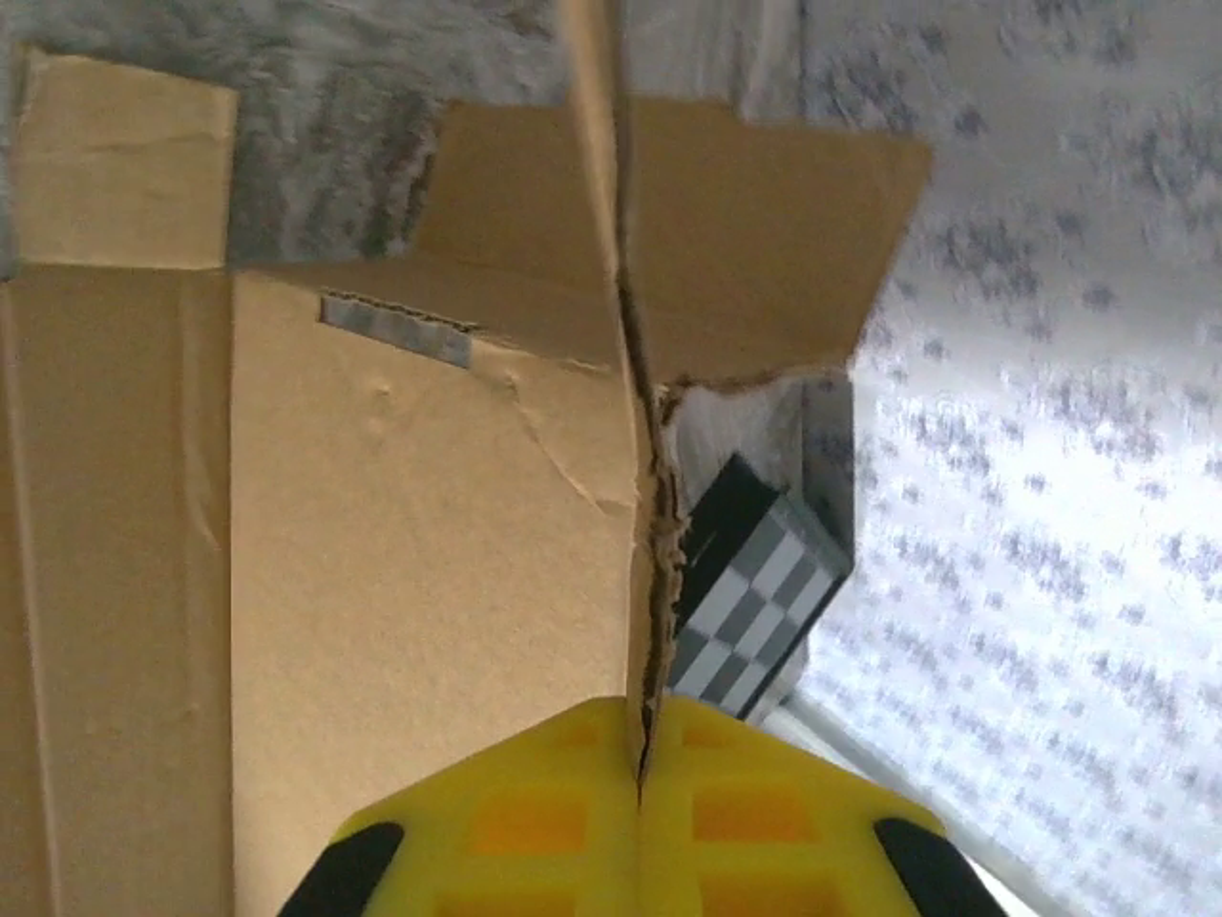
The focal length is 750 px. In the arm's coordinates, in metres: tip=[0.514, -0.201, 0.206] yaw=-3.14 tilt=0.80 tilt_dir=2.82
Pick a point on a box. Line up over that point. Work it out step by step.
Box: pixel (434, 530)
Spot straight below the gripper: (150, 291)
Gap right in the image ≈ 0.016 m
Gap up in the image ≈ -0.026 m
Image right, in the arm's axes = (cos(yaw), sin(yaw)) = (cos(-3.14), sin(-3.14)) = (-1.000, -0.002)
Image up, in the arm's axes = (-sin(yaw), cos(yaw)) = (0.002, -1.000)
Move = gap right × image right + gap up × image up = 0.016 × (-1.000, -0.002) + (-0.026) × (0.002, -1.000) = (-0.016, 0.026) m
Goal = tip + move = (0.514, -0.201) + (-0.016, 0.026) = (0.498, -0.175) m
Length of the move = √((-0.016)² + 0.026²) = 0.031 m
Lined up before the move (within 0.02 m)? 0.031 ≥ 0.02, so no
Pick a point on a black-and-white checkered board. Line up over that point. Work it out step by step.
Black-and-white checkered board: pixel (753, 619)
Spot straight below the gripper: (150, 291)
Gap right in the image ≈ 0.243 m
Gap up in the image ≈ -0.299 m
Image right, in the arm's axes = (cos(yaw), sin(yaw)) = (cos(-3.14), sin(-3.14)) = (-1.000, -0.002)
Image up, in the arm's axes = (-sin(yaw), cos(yaw)) = (0.002, -1.000)
Move = gap right × image right + gap up × image up = 0.243 × (-1.000, -0.002) + (-0.299) × (0.002, -1.000) = (-0.244, 0.299) m
Goal = tip + move = (0.514, -0.201) + (-0.244, 0.299) = (0.270, 0.098) m
Length of the move = √((-0.244)² + 0.299²) = 0.386 m
Lined up before the move (within 0.02 m)? 0.386 ≥ 0.02, so no
